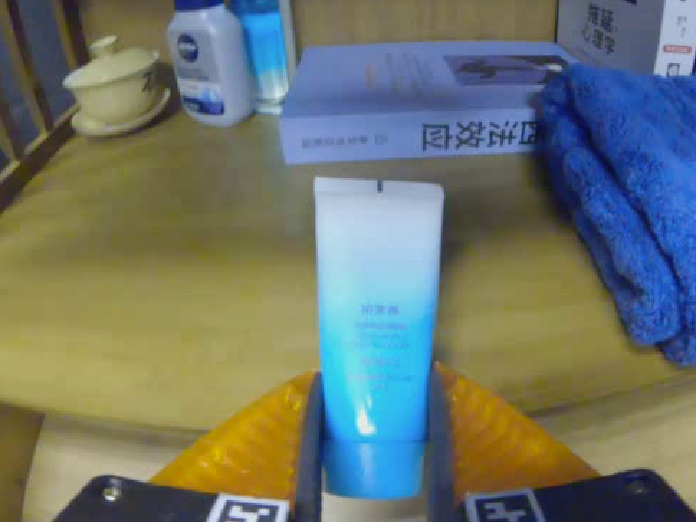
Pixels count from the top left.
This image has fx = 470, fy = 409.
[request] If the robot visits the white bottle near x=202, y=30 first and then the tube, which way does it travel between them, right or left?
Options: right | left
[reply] right
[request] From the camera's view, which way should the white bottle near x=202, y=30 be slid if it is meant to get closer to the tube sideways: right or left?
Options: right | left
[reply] right
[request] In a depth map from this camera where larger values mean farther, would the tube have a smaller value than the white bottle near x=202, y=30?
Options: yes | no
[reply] yes
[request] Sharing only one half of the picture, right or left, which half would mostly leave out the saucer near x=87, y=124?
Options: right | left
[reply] right
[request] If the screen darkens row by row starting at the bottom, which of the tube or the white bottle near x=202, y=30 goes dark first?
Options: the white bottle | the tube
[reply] the tube
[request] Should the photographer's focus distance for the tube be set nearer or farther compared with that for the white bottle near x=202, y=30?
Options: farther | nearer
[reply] nearer
